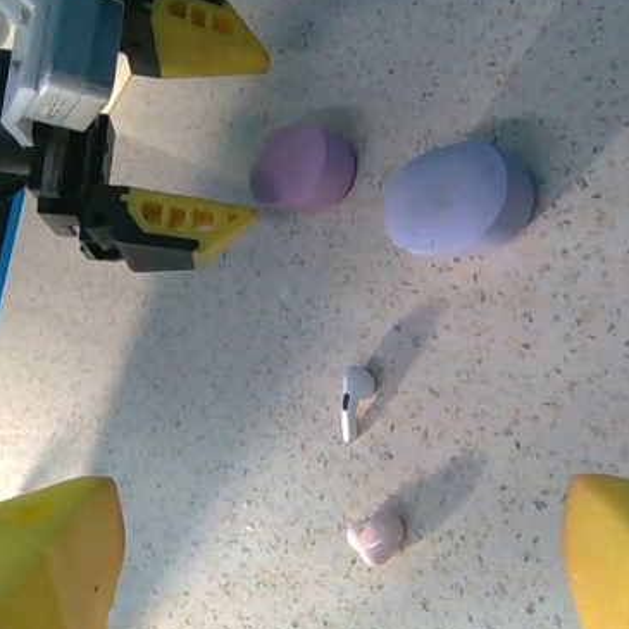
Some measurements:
If the photo were read like a map with north at the top, which of the white earbud at (354, 400) or the pink earbud at (376, 536) would be further south?
=> The pink earbud
Which of the white earbud at (354, 400) or the pink earbud at (376, 536) survives longer if the picture is cropped upward from its bottom?
=> The white earbud
